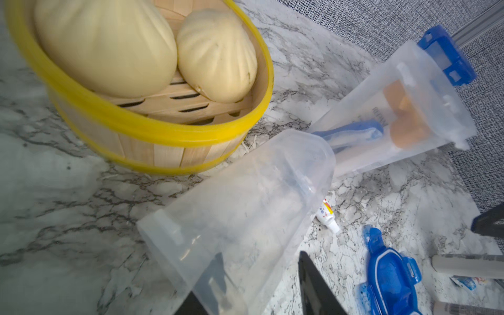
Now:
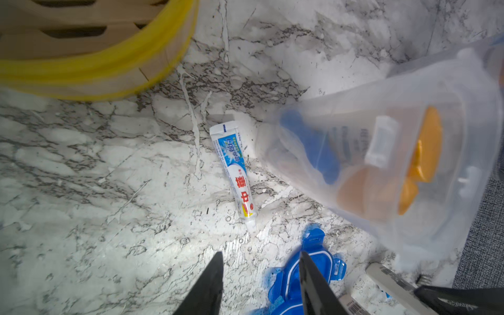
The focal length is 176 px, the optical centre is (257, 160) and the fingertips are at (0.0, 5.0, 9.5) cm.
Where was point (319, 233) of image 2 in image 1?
[376, 232]
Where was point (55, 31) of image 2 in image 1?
[189, 124]
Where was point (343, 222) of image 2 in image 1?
[386, 219]
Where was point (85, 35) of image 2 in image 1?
[204, 124]
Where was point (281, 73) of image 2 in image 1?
[291, 116]
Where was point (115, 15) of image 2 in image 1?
[218, 110]
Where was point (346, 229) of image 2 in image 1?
[392, 225]
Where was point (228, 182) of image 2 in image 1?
[290, 201]
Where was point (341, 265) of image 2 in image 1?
[411, 262]
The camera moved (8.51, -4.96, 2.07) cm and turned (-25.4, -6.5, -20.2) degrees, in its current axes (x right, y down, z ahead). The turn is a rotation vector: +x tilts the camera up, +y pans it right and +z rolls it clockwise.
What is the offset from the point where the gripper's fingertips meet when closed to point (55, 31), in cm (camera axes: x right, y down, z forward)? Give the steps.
Same point in image 1: (189, 124)
Lens distortion: small
Without the rotation = (189, 124) rotated by (25.4, 6.5, 20.2) degrees = (233, 8)
Shift in x = 233 - 55 = 178 px
Pixels from centre = 233 - 257 = -24 px
Depth = (focal length * move right - pixels from centre * move ahead) / shift = (176 * 8.51 - (-24) * 2.07) / 178 = (1497.76 - (-49.68)) / 178 = 1547.44 / 178 = 8.7 cm
Right of the camera: about -10.0 cm
Down from the camera: about -5.9 cm
From the fingertips = (right, down, depth) - fingertips = (-10.0, -5.9, 8.7) - (0.0, 5.0, 9.5) = (-10.0, -10.9, -0.8) cm
Would the fingertips close on that exact spot? no
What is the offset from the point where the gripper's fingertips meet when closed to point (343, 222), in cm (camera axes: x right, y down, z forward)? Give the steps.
Same point in image 1: (386, 219)
Lens distortion: small, but non-square pixels can throw off triangulation
Estimated depth: about 25.2 cm
Right of the camera: about 12.2 cm
Down from the camera: about 8.3 cm
From the fingertips = (right, down, depth) - fingertips = (12.2, 8.3, 25.2) - (0.0, 5.0, 9.5) = (12.2, 3.3, 15.7) cm
Would the fingertips close on that exact spot? no
